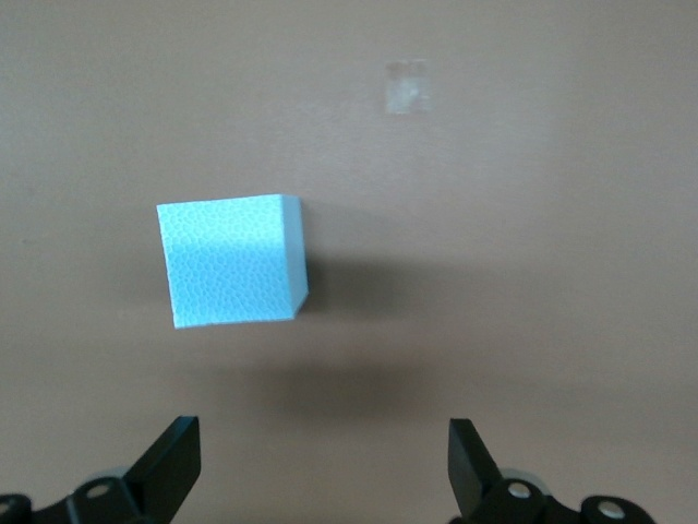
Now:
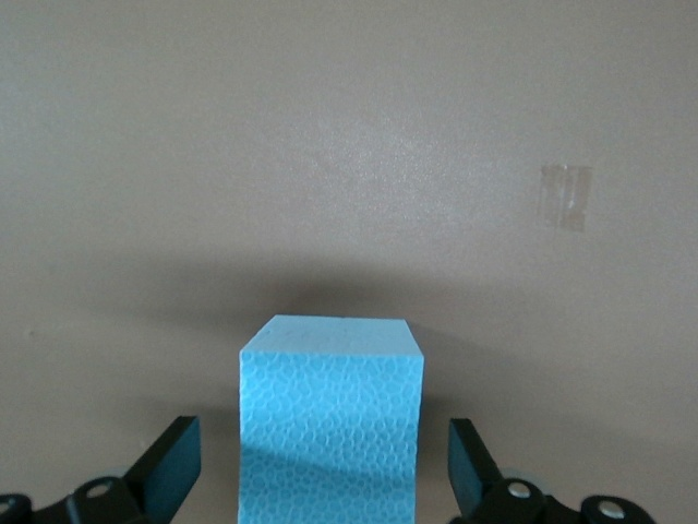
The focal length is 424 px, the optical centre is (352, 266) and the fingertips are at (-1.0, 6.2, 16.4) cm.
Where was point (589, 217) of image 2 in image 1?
[430, 101]
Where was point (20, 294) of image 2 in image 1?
[11, 212]
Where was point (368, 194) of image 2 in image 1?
[258, 103]
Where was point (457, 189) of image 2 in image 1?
[324, 90]
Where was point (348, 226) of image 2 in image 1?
[246, 129]
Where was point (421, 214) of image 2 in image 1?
[299, 114]
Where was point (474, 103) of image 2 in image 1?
[329, 21]
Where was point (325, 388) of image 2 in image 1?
[217, 224]
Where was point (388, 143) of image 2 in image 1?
[270, 62]
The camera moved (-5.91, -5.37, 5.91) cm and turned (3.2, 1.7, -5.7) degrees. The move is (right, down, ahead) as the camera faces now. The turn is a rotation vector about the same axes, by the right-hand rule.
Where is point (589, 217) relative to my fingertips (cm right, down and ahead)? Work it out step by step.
Same point in image 1: (430, 101)
Lens distortion: small
Without the rotation = (430, 101) rotated by (-3.2, -1.7, 5.7) degrees = (430, 136)
Shift in x = 430 - 589 = -159 px
Pixels from centre = 430 - 352 = 78 px
Depth = (focal length · move right - pixels from centre · move ahead) / shift = (424 · (-5.91) - 78 · 5.91) / (-159) = (-2505.84 - 460.98) / (-159) = -2966.82 / (-159) = 18.7 cm
Right of the camera ≈ 10.6 cm
Down from the camera ≈ -2.2 cm
Offset = (right, down, depth) - fingertips = (10.6, -2.2, 18.7) - (-1.0, 6.2, 16.4) = (11.6, -8.4, 2.3) cm
Between the fingers? no
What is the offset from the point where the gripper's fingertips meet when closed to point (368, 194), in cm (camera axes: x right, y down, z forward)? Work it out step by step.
Same point in image 1: (258, 103)
Lens distortion: small
Without the rotation = (258, 103) rotated by (-3.2, -1.7, 5.7) degrees = (262, 120)
Shift in x = 262 - 368 = -106 px
Pixels from centre = 262 - 352 = -90 px
Depth = (focal length · move right - pixels from centre · move ahead) / shift = (424 · (-5.91) - (-90) · 5.91) / (-106) = (-2505.84 - (-531.9)) / (-106) = -1973.94 / (-106) = 18.6 cm
Right of the camera = (x - centre x) · depth / focal length = (368 - 352) · 18.6 / 424 = 0.7 cm
Down from the camera = (y - centre y) · depth / focal length = (194 - 266) · 18.6 / 424 = -3.2 cm
Offset = (right, down, depth) - fingertips = (0.7, -3.2, 18.6) - (-1.0, 6.2, 16.4) = (1.7, -9.4, 2.2) cm
Between the fingers? no
